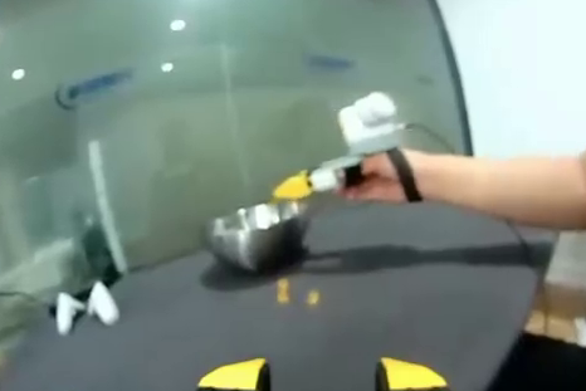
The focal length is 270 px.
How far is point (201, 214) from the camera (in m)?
0.704
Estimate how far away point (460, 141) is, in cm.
144.3
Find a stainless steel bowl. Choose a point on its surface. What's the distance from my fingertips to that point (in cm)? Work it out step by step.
Where the fingertips would meet: at (318, 336), depth ≈ 12.4 cm
Stainless steel bowl: at (260, 238), depth ≈ 37.5 cm
Forward = object depth − fingertip depth = 37.5 − 12.4 = 25.1 cm
Right of the fingertips ≈ -8.7 cm
Down from the fingertips ≈ -4.4 cm
Distance = √(forward² + right² + down²) = √(25.1² + (-8.7)² + (-4.4)²) = 26.9 cm
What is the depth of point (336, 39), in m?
0.836
